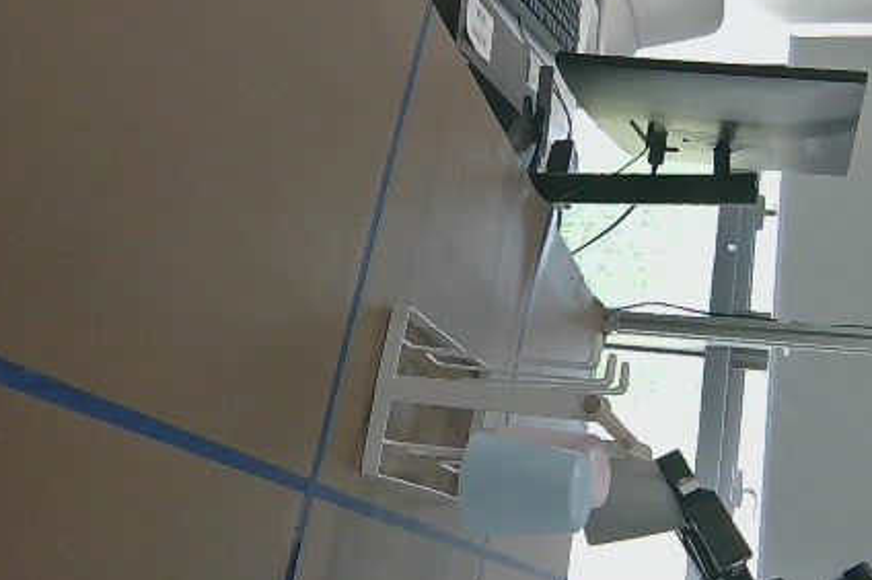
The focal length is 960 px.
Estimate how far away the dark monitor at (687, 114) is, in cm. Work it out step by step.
Actual size ≈ 31.7 cm
Endpoints: (582, 108), (857, 125)
Size in pixels = √((857 - 582)² + (125 - 108)²) = 276 px
Depth = focal length · actual size / size in pixels = 960 · 31.7 / 276 = 110.3 cm
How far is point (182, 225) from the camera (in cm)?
49.9
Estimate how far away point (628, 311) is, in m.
1.449
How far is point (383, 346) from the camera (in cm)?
73.6
